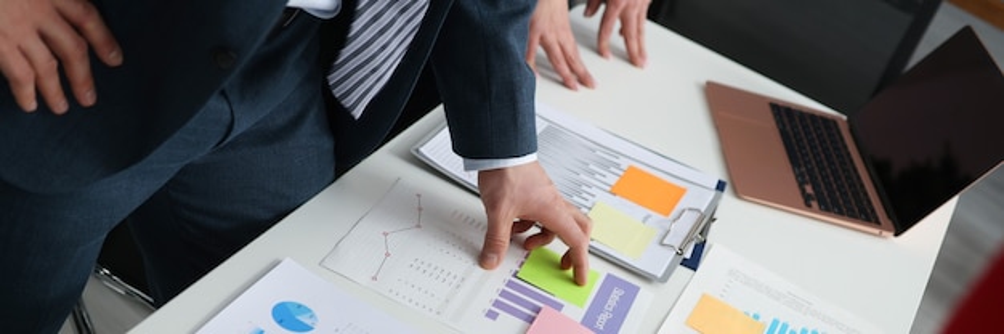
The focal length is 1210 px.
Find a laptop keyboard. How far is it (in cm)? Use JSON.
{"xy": [823, 164], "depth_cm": 148.0}
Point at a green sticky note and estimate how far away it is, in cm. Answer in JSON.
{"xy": [555, 276], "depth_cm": 123.9}
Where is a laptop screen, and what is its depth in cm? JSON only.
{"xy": [934, 129], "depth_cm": 142.5}
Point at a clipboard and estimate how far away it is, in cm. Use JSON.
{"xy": [611, 190], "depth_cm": 136.8}
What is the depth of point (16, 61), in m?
1.052
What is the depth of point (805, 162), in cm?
147.7
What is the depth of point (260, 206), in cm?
135.7
